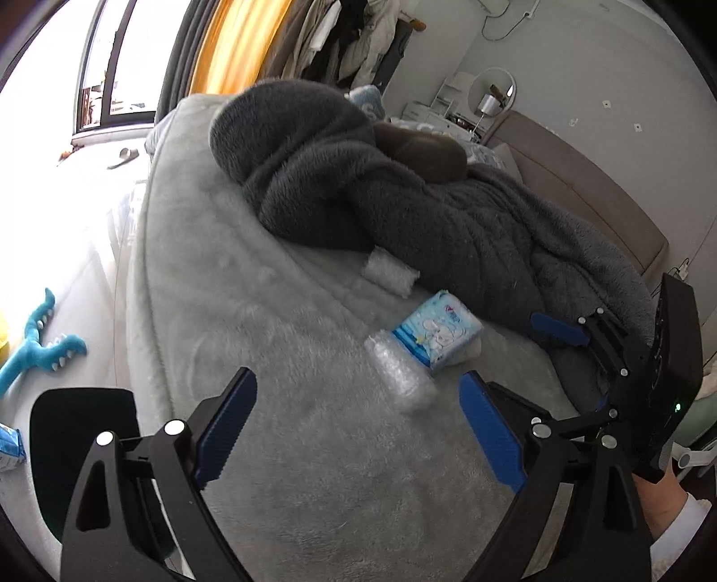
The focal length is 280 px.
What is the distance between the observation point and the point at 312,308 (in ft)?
0.775

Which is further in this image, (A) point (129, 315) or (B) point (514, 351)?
(B) point (514, 351)

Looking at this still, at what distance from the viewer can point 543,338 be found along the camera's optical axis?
36.9cm

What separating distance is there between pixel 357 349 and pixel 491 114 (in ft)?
7.503

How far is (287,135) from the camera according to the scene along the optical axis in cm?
26.5

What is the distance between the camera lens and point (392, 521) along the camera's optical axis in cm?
12.8

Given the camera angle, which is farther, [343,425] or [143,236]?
[143,236]

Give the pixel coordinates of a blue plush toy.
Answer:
[36,349]

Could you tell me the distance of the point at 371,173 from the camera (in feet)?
0.830

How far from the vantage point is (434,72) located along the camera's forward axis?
179.6 cm

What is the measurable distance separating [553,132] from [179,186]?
2.320 m

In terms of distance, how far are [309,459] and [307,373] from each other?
0.063 meters

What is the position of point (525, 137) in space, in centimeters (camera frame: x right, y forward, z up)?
(124.0, 147.5, 116.4)

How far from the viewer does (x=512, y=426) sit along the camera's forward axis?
7.2cm

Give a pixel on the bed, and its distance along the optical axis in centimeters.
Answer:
(278, 323), 20.9 centimeters

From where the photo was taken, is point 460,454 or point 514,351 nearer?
point 460,454

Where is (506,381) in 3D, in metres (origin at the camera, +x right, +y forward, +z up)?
(0.177, 0.279, -0.099)

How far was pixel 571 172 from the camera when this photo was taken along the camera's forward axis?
1.274m

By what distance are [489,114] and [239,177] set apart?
86.10 inches

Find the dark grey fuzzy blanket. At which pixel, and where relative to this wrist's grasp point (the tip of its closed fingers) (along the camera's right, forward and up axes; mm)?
(403, 197), offset (50, 139, 137)

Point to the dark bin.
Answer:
[81,443]
